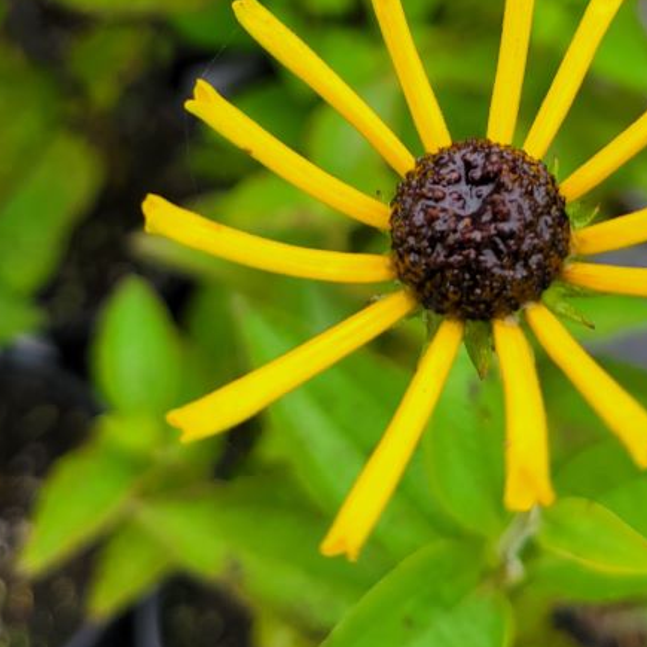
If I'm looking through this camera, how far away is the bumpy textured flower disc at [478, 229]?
Somewhere near 166 mm.

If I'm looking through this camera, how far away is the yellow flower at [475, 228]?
Somewhere near 166 mm.

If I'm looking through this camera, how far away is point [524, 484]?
Somewhere near 150 mm.

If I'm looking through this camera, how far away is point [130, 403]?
Somewhere near 272 mm.

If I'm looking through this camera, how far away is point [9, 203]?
Somewhere near 305 mm.

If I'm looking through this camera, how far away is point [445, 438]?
Somewhere near 199 mm.

